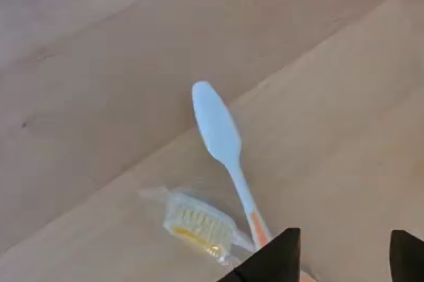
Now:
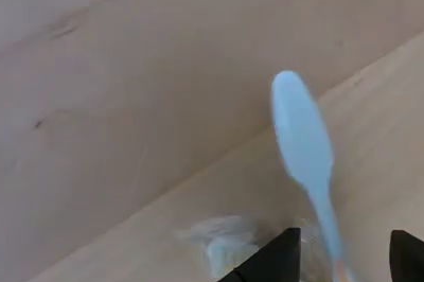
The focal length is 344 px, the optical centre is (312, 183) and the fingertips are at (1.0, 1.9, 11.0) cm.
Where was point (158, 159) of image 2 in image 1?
[115, 147]
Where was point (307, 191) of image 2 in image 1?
[224, 166]
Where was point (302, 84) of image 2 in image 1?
[213, 90]
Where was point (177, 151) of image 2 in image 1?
[129, 140]
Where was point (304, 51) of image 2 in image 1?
[219, 65]
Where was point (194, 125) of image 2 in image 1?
[140, 121]
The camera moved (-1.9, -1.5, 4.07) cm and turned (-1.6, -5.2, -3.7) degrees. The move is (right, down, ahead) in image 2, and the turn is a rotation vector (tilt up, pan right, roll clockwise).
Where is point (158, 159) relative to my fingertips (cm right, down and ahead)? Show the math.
Same point in image 1: (115, 147)
Lens distortion: small
With the camera's turn undone = (115, 147) rotated by (1.6, 5.2, 3.7) degrees = (157, 128)
Shift in y = 128 - 159 = -31 px
Pixels from centre = 128 - 183 = -55 px
Depth = (focal length * move down - pixels from centre * move ahead) / shift = (344 * (-1.5) - (-55) * 4.07) / (-31) = (-516 - (-223.85)) / (-31) = -292.15 / (-31) = 9.4 cm
Right of the camera = (x - centre x) * depth / focal length = (158 - 312) * 9.4 / 344 = -4.2 cm
Down from the camera = (y - centre y) * depth / focal length = (159 - 183) * 9.4 / 344 = -0.7 cm
Offset = (right, down, depth) - fingertips = (-4.2, -0.7, 9.4) - (1.0, 1.9, 11.0) = (-5.2, -2.6, -1.6) cm
Would closing now pinch that exact spot? no
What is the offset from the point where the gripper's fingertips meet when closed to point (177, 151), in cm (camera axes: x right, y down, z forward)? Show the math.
Same point in image 1: (129, 140)
Lens distortion: small
With the camera's turn undone = (129, 140) rotated by (1.6, 5.2, 3.7) degrees = (170, 122)
Shift in y = 122 - 151 = -29 px
Pixels from centre = 122 - 183 = -61 px
Depth = (focal length * move down - pixels from centre * move ahead) / shift = (344 * (-1.5) - (-61) * 4.07) / (-29) = (-516 - (-248.27)) / (-29) = -267.73 / (-29) = 9.2 cm
Right of the camera = (x - centre x) * depth / focal length = (177 - 312) * 9.2 / 344 = -3.6 cm
Down from the camera = (y - centre y) * depth / focal length = (151 - 183) * 9.2 / 344 = -0.9 cm
Offset = (right, down, depth) - fingertips = (-3.6, -0.9, 9.2) - (1.0, 1.9, 11.0) = (-4.6, -2.8, -1.8) cm
Would closing now pinch that exact spot? no
